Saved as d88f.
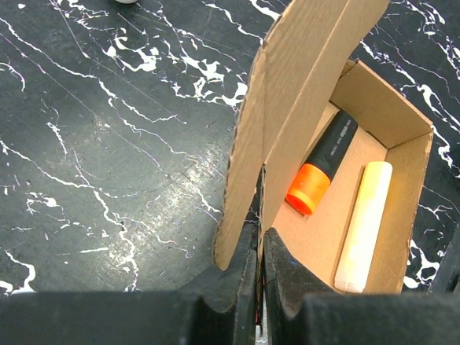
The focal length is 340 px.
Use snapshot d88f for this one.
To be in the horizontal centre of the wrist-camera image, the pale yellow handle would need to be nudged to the left.
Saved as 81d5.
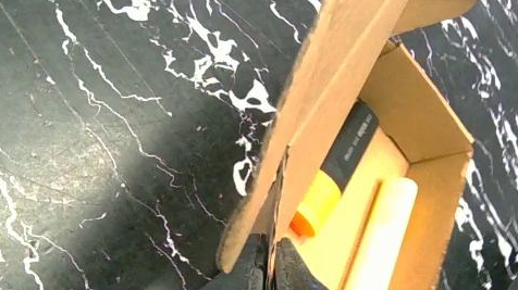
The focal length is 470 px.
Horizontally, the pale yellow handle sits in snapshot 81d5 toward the right.
